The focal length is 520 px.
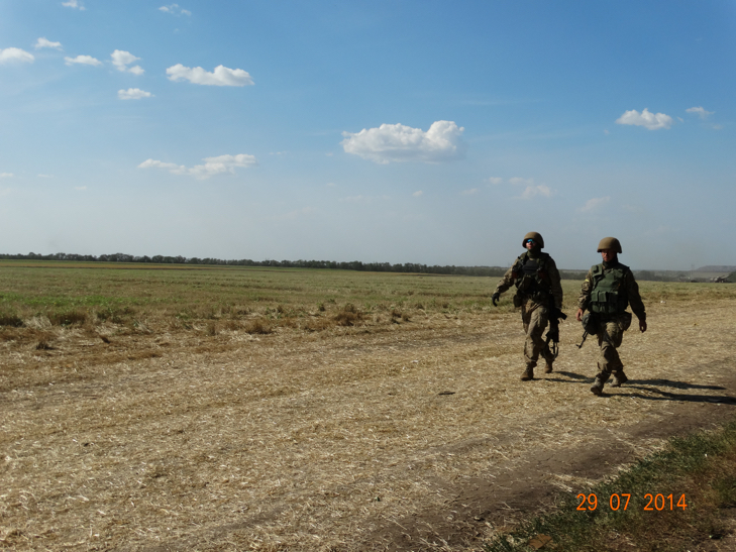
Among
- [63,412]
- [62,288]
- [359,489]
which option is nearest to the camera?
[359,489]

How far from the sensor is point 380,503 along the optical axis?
3924 millimetres

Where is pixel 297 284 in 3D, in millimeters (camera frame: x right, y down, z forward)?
(-6255, 715, 45625)

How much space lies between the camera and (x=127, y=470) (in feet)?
15.2

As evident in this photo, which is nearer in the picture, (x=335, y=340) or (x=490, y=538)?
(x=490, y=538)

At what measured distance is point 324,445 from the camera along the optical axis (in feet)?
17.1

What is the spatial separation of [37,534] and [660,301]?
30.4 metres

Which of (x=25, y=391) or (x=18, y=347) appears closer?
(x=25, y=391)

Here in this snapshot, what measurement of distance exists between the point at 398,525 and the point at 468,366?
19.3 ft

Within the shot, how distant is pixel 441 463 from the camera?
15.4 feet

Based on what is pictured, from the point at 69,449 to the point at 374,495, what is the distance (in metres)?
3.26

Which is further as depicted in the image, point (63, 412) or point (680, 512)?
point (63, 412)

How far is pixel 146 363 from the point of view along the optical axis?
32.0 feet

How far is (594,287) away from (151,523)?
6.36 metres

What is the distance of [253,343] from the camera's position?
39.8 feet

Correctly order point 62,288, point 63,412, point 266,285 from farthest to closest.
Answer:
point 266,285, point 62,288, point 63,412

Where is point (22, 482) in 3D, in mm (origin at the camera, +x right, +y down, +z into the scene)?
(-2920, 1750, 4359)

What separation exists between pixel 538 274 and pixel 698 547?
202 inches

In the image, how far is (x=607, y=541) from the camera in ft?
10.9

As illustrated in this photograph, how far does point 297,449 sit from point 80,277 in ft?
162

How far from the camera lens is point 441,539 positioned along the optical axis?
11.3ft

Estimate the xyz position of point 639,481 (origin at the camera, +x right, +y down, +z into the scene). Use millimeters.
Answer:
(2194, 1664, 4164)

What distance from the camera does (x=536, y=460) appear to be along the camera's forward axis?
15.6ft
